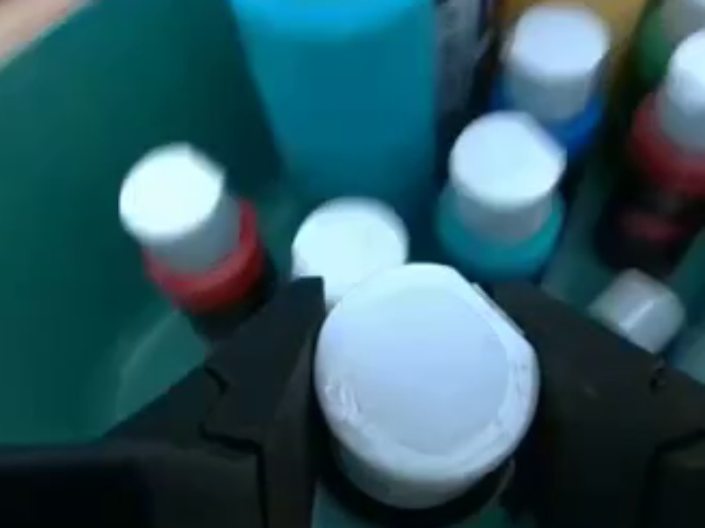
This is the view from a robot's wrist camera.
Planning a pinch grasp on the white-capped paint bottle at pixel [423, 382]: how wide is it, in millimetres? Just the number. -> 26
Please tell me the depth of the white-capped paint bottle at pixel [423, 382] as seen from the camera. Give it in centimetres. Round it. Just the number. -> 8
